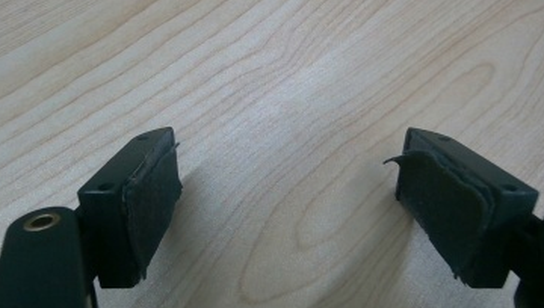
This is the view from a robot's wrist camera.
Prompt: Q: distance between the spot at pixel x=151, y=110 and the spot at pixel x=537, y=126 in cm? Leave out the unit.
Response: 14.0

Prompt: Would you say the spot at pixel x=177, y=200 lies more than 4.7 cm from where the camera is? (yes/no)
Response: yes

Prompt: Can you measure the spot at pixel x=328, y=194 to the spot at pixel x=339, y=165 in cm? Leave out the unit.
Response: 1.1

